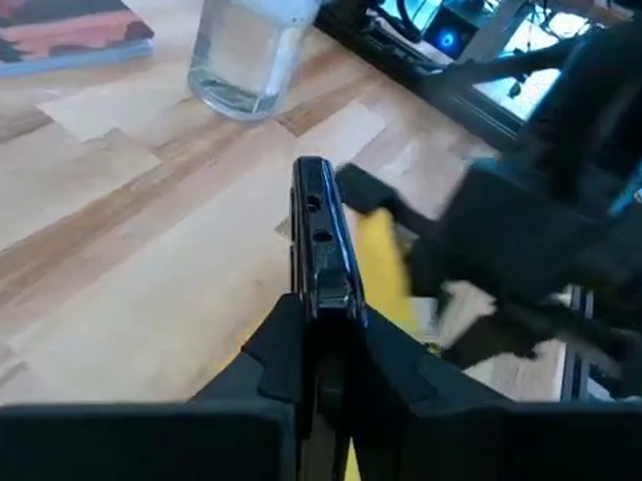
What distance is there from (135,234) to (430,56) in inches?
21.02

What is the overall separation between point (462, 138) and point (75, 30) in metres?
0.41

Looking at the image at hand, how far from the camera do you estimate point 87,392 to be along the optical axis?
19.2 cm

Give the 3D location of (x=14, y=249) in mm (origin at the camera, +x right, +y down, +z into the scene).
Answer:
(-165, 5, 217)

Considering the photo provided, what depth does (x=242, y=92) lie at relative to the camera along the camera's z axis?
36.0 cm

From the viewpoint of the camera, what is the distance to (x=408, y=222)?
0.23 m

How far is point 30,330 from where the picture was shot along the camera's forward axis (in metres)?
0.20

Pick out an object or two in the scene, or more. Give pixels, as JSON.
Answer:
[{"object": "smartphone", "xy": [317, 241]}]

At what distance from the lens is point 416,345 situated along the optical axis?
0.257ft

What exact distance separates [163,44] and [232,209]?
0.21 metres

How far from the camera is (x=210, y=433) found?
0.111 feet

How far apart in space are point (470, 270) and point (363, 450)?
12.8 cm

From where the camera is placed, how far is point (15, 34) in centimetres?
31.0

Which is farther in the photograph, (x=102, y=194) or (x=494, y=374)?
(x=494, y=374)

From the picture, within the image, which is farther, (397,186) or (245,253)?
(397,186)

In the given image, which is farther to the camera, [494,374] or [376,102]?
[376,102]

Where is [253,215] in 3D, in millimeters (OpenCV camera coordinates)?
(-49, -18, 307)

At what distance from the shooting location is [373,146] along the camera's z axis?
1.427ft
